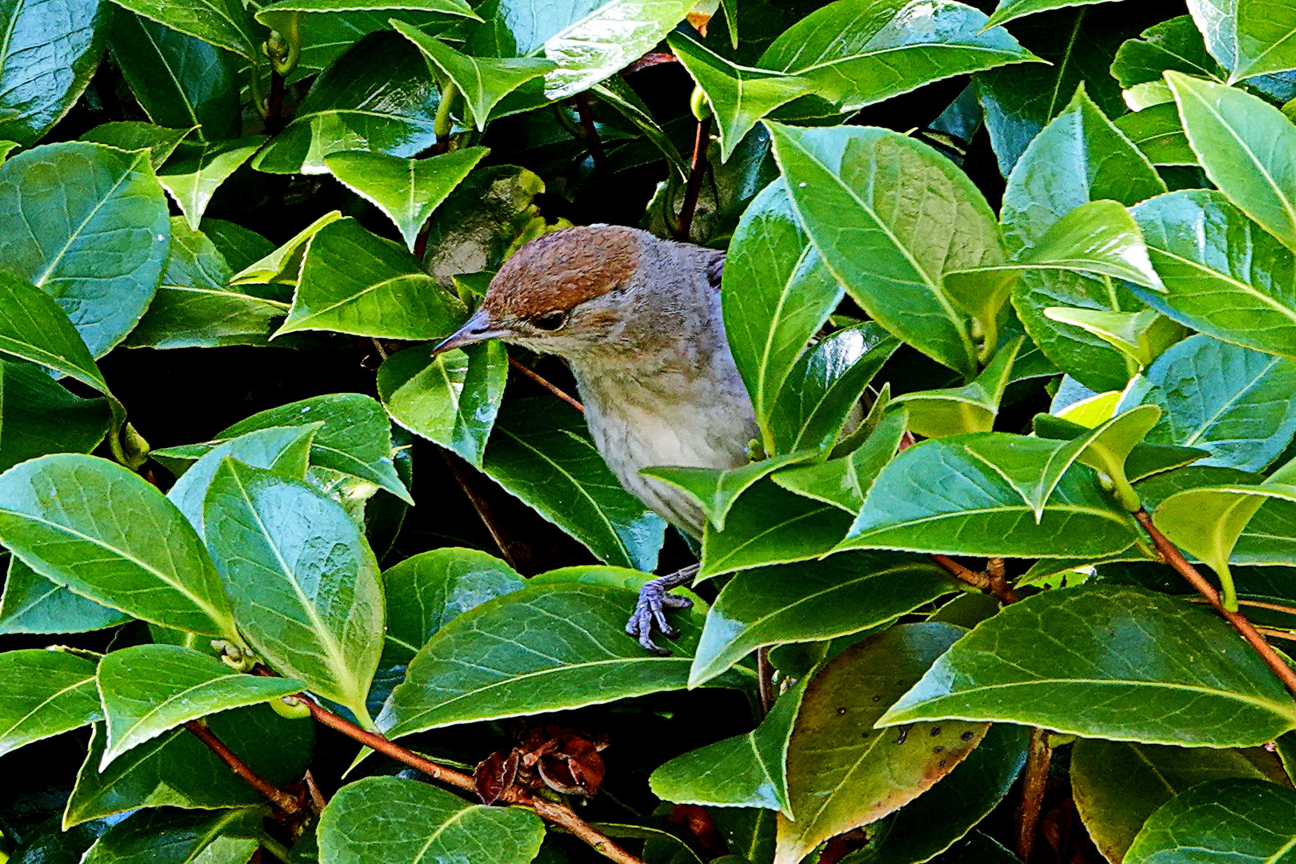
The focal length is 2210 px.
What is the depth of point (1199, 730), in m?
0.281
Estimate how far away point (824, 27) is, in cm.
36.9
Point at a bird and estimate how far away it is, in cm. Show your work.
Pixel: (631, 364)
Edges: (569, 228), (690, 602)
Size in pixels = sqrt((690 - 569)^2 + (602 - 228)^2) = 393 px
Actual size ≈ 7.3 cm
Distance from the camera = focal length * actual size / size in pixels = 2210 * 7.3 / 393 = 41.1 cm
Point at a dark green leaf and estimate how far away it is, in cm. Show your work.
Pixel: (570, 482)
Edges: (499, 412), (656, 565)
Size in pixels = sqrt((656 - 499)^2 + (565 - 412)^2) = 219 px
Actual size ≈ 3.8 cm
Distance from the camera = focal length * actual size / size in pixels = 2210 * 3.8 / 219 = 38.3 cm
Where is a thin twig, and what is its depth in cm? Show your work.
Pixel: (694, 180)
Edges: (682, 238), (708, 117)
Size in pixels = sqrt((708 - 682)^2 + (238 - 117)^2) = 124 px
Actual size ≈ 2.2 cm
Distance from the camera = focal length * actual size / size in pixels = 2210 * 2.2 / 124 = 39.2 cm
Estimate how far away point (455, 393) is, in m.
0.368
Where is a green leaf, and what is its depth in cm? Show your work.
Pixel: (534, 659)
Edges: (392, 694), (700, 626)
Size in pixels = sqrt((700 - 392)^2 + (694 - 626)^2) = 315 px
Actual size ≈ 4.6 cm
Distance from the camera = focal length * actual size / size in pixels = 2210 * 4.6 / 315 = 32.3 cm
